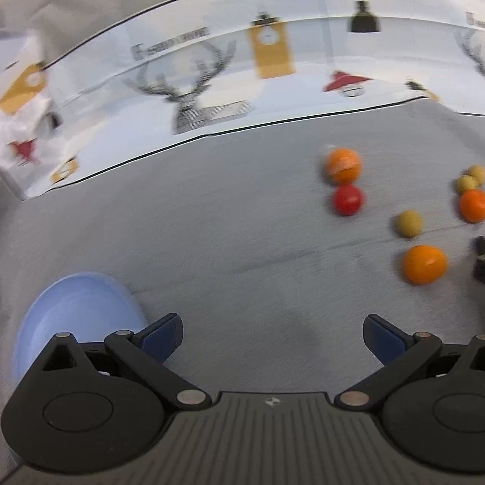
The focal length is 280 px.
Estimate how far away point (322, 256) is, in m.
0.25
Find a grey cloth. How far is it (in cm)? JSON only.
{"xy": [221, 231], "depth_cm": 27.2}
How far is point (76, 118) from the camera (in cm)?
38.0
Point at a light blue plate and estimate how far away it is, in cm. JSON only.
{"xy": [91, 305], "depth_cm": 23.2}
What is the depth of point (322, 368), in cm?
20.0
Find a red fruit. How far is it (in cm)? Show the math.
Location: (348, 197)
Endpoints: (333, 193), (360, 207)
Span in pixels = sqrt((360 - 333)**2 + (207 - 193)**2) = 30 px
Real span ~ 2.9 cm
Distance from the camera = focal length * real span / span in pixels = 280 * 2.9 / 30 = 27.1 cm
